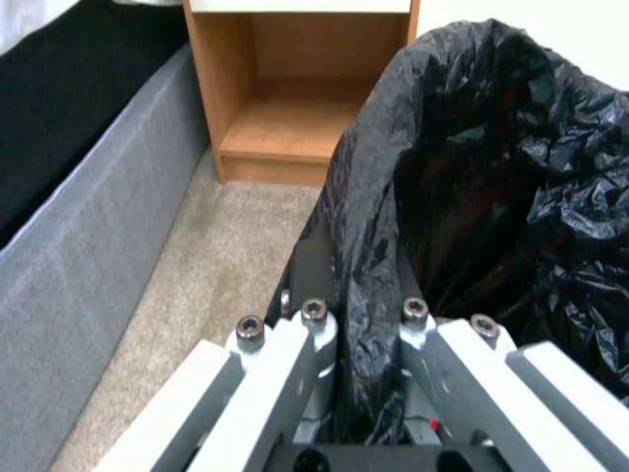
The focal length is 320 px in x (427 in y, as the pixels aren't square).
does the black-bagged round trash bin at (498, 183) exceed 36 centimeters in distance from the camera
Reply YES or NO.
NO.

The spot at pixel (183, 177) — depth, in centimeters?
About 70.4 centimeters.

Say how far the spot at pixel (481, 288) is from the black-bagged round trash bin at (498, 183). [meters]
About 0.055 meters.

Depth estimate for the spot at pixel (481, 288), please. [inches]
About 8.4 inches.

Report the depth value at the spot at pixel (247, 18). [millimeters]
About 805 millimeters.

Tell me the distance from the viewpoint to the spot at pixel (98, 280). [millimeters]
About 453 millimeters.

